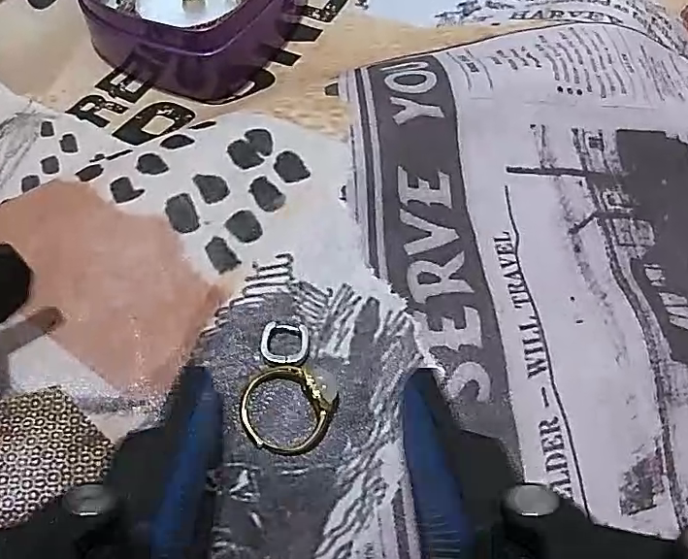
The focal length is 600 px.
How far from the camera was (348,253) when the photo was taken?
14.6 cm

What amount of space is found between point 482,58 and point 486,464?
14.0 centimetres

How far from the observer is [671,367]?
0.448 feet

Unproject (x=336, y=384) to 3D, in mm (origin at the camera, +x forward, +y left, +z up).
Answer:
(126, 2, -22)

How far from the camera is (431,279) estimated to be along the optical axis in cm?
14.4

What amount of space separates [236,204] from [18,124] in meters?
0.12

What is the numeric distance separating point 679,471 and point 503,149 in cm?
10.2

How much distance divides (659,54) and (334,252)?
16.7cm

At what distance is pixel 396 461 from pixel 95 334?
0.234 feet

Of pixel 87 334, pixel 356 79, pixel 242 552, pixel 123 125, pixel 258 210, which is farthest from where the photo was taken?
pixel 123 125

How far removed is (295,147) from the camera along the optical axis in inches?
6.25

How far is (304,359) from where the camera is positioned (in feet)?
0.42

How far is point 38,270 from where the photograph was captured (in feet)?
0.44

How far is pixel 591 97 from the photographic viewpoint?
0.595 feet

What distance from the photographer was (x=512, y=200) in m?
0.16

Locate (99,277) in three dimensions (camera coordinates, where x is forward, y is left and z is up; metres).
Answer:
(0.135, 0.058, 0.000)

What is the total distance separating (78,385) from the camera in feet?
0.39

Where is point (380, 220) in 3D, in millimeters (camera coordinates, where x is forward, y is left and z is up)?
(152, -9, 15)

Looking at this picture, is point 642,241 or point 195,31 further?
point 195,31

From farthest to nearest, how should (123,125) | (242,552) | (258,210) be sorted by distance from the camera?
(123,125) → (258,210) → (242,552)

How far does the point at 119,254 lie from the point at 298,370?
5.3 centimetres

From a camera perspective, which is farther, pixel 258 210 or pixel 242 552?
pixel 258 210

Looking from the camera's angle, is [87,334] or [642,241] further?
[642,241]
